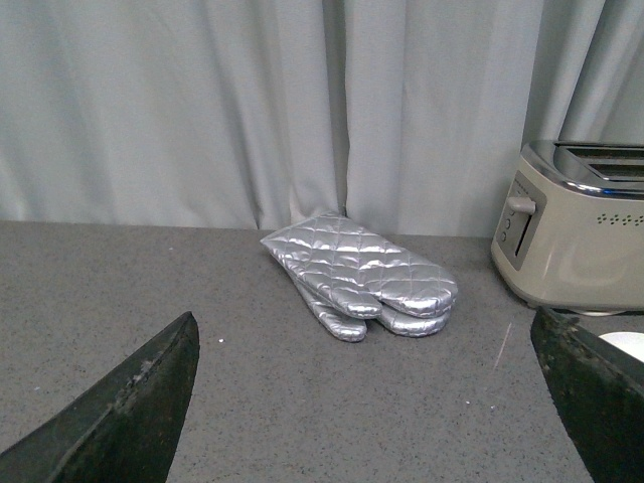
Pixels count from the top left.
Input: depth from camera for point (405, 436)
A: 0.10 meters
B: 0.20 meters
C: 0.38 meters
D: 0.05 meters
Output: C
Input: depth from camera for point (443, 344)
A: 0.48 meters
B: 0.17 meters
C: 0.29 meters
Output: A
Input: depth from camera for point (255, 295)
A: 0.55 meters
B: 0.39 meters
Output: A
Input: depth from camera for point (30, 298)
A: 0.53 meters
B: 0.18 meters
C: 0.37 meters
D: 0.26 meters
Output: A
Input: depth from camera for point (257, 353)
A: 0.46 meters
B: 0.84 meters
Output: A
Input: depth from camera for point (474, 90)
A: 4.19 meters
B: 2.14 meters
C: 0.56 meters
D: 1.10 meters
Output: C
